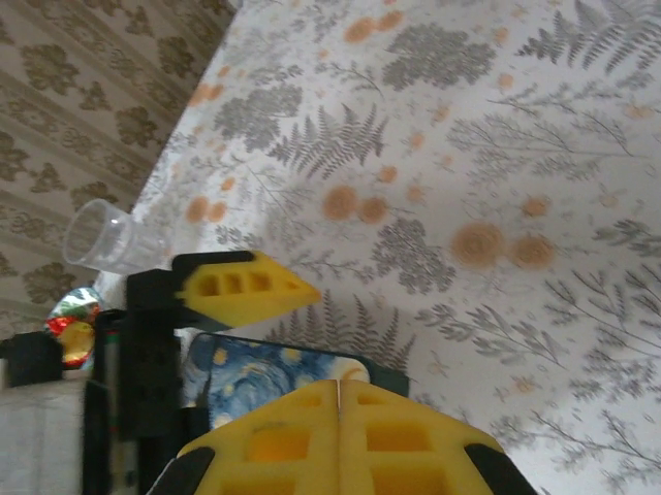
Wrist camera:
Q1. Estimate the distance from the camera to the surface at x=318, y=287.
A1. Roughly 39.1 centimetres.

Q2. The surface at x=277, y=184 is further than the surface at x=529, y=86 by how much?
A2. 11.5 centimetres.

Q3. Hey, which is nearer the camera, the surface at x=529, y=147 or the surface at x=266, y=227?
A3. The surface at x=529, y=147, it seems.

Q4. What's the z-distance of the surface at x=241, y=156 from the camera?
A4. It's about 52.3 centimetres away.

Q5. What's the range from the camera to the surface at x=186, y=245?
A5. It's about 51.4 centimetres away.

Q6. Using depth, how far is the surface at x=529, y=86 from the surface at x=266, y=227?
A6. Looks like 29.4 centimetres.

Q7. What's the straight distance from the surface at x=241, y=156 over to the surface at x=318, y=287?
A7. Somewhere around 23.1 centimetres.

